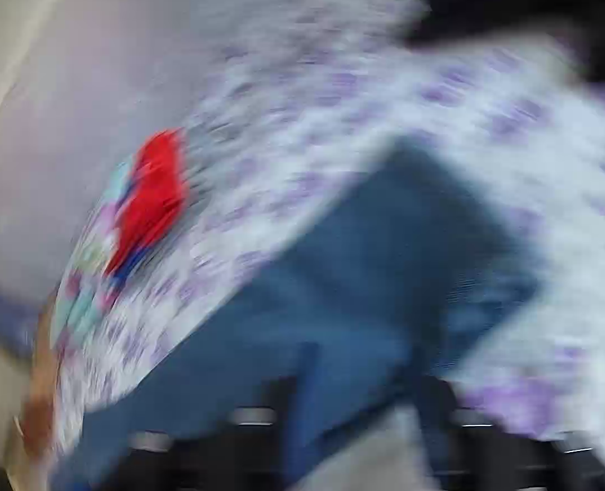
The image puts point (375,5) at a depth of 46.1 centimetres.
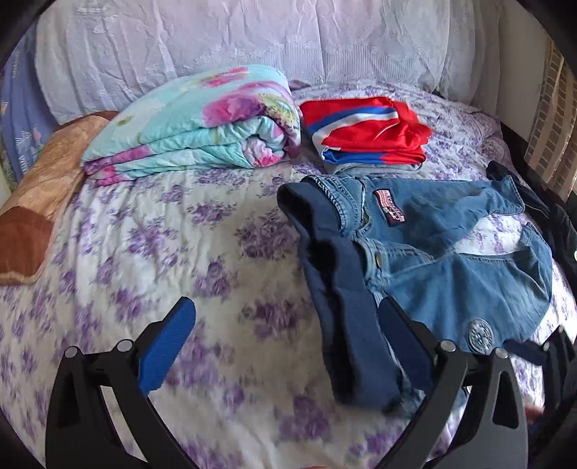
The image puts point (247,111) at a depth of 29.6 centimetres.
